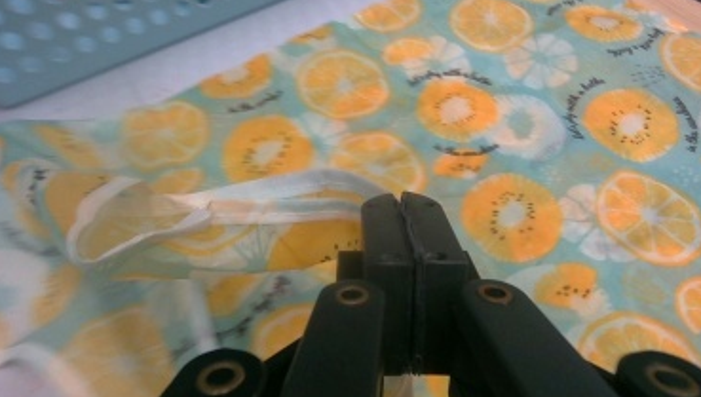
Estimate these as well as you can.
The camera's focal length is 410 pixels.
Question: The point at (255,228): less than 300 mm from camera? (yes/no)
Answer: yes

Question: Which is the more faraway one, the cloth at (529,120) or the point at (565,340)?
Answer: the cloth at (529,120)

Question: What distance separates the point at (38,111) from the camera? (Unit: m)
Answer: about 0.244 m

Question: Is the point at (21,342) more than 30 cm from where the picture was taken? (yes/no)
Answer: no

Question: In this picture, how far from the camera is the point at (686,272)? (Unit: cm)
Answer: about 17.6 cm

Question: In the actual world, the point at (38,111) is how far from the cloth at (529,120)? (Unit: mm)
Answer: about 280 mm

